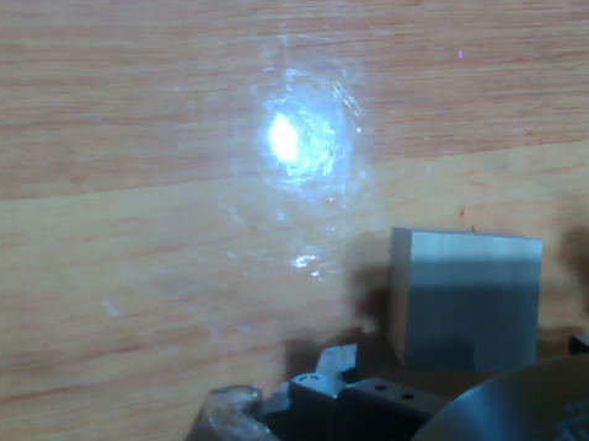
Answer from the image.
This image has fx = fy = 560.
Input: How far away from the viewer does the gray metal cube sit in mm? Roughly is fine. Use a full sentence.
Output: In camera coordinates, the gray metal cube has a depth of 245 millimeters.
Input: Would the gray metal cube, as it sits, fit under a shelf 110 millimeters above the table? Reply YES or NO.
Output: YES
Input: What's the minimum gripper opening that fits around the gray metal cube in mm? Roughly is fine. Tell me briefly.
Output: The gray metal cube is approximately 68 millimeters in width.
